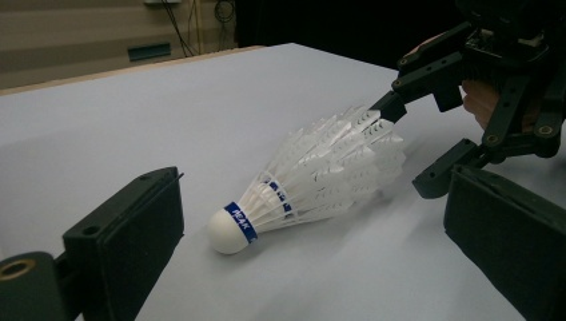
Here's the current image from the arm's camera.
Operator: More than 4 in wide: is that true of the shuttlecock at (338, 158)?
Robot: no
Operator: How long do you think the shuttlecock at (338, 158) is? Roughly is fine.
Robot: Approximately 5 in.
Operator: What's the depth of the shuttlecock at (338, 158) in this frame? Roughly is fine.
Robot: Maybe 7 in.
